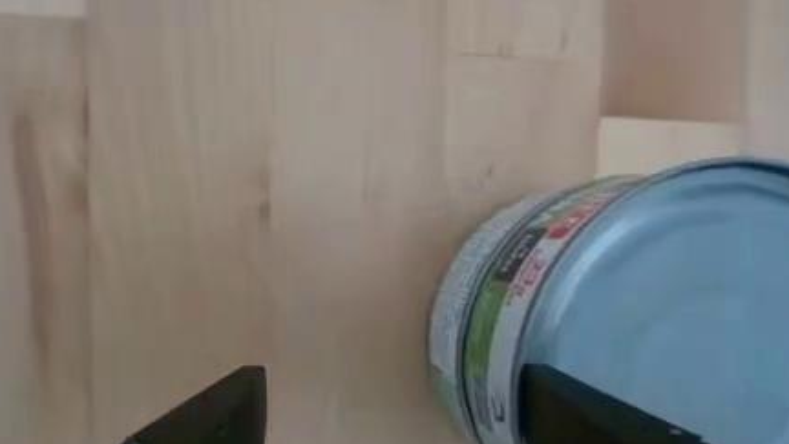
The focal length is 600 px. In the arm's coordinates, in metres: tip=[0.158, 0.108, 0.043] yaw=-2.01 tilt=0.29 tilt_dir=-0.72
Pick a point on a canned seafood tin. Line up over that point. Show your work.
Canned seafood tin: pixel (700, 282)
Where the gripper would land: (362, 348)
Error right in the picture ≈ 0.056 m
Error up in the picture ≈ 0.022 m
Picture right, in the arm's axes = (cos(yaw), sin(yaw)) = (cos(-2.01), sin(-2.01)) = (-0.425, -0.905)
Picture up, in the arm's axes = (-sin(yaw), cos(yaw)) = (0.905, -0.425)
Move = error right × picture right + error up × picture up = 0.056 × (-0.425, -0.905) + 0.022 × (0.905, -0.425) = (-0.004, -0.060) m
Goal = tip + move = (0.158, 0.108) + (-0.004, -0.060) = (0.154, 0.048) m
Distance to move = √((-0.004)² + (-0.060)²) = 0.060 m
Already lined up (within 0.02 m)? 0.060 ≥ 0.02, so no
